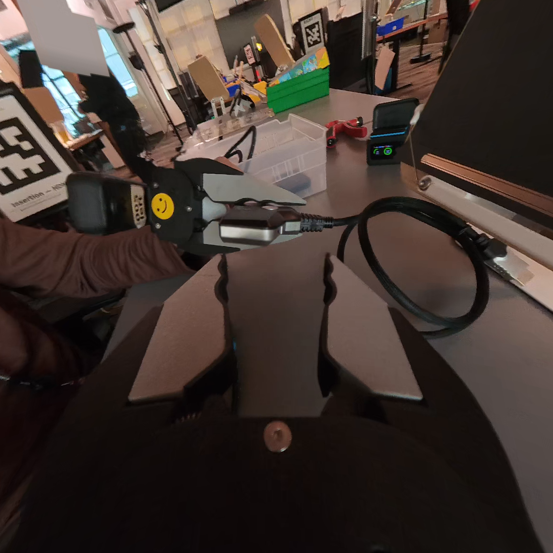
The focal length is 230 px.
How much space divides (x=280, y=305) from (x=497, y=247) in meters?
0.220

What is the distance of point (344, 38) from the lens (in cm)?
156.9

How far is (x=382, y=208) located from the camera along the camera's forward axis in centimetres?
19.4

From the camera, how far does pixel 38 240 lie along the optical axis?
365mm

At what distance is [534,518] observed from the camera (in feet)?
0.411

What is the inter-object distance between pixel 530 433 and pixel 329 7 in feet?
23.565

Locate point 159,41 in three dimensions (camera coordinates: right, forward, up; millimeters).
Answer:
(-618, 1227, 1242)

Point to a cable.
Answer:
(418, 269)

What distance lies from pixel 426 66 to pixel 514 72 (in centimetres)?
586.0

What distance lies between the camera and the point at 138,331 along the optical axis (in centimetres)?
8.0

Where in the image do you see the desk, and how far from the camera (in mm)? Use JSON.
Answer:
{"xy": [478, 383], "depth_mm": 173}

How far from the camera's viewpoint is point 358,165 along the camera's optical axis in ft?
1.581

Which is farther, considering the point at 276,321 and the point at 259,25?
the point at 259,25

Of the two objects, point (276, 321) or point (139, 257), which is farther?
point (139, 257)

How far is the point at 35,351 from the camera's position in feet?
1.125

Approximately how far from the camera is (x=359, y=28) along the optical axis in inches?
61.19

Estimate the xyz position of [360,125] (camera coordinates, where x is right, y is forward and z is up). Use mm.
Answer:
(228, 627, 409)

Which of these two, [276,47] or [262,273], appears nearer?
[262,273]

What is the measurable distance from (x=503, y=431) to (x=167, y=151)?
6.030 m
